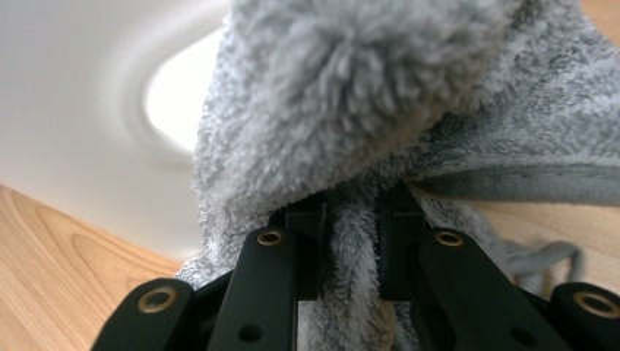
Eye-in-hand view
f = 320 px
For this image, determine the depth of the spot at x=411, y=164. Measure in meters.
approx. 0.091 m

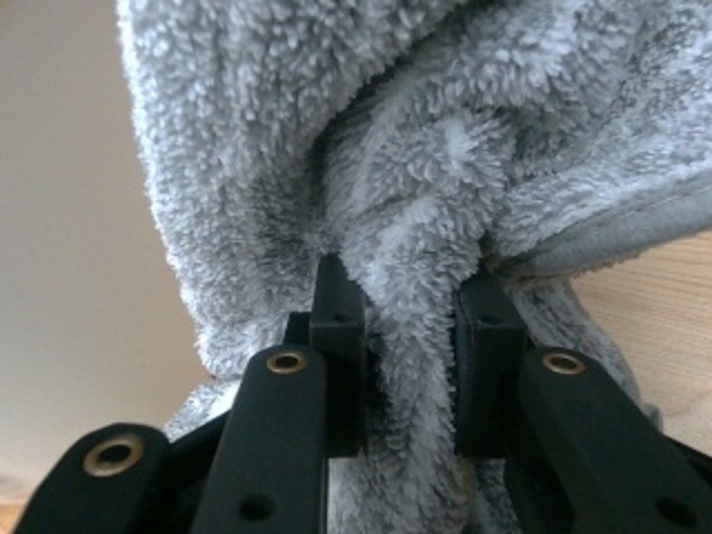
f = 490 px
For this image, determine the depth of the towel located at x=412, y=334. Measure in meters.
approx. 0.081 m

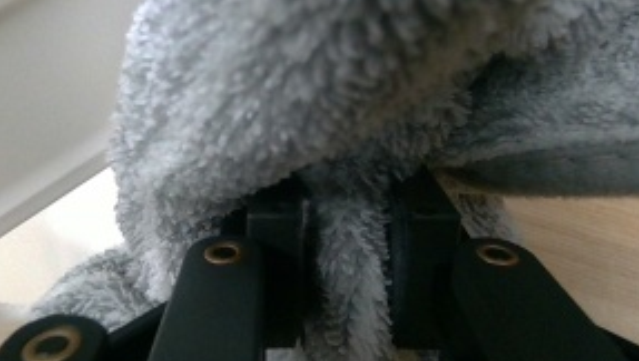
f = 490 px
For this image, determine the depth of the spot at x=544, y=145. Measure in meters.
approx. 0.087 m

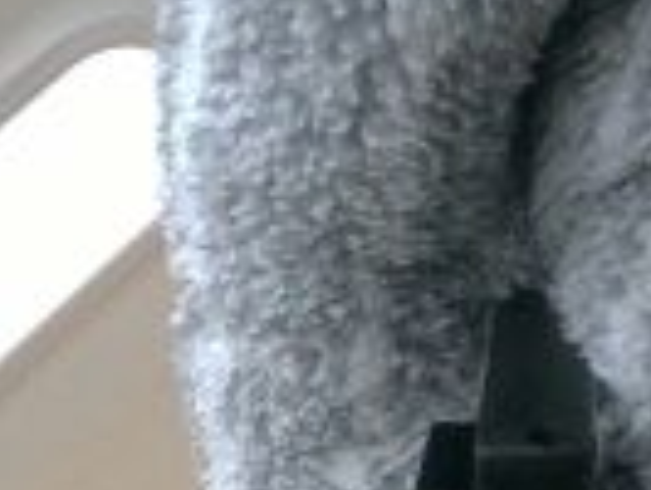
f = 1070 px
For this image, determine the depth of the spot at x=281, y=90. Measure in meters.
approx. 0.083 m

